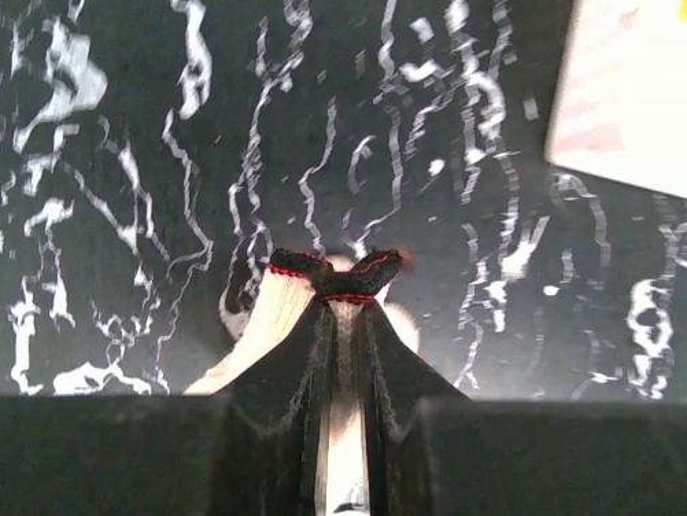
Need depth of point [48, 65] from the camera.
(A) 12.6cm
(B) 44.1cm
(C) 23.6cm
C
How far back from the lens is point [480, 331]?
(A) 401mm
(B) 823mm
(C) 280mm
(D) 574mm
C
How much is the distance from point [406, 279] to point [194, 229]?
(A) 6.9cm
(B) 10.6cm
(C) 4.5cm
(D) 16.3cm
B
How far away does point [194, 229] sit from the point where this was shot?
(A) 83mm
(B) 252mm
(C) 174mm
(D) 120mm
B
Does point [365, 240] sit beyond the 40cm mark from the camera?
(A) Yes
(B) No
B
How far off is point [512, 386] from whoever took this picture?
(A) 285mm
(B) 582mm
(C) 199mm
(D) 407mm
A
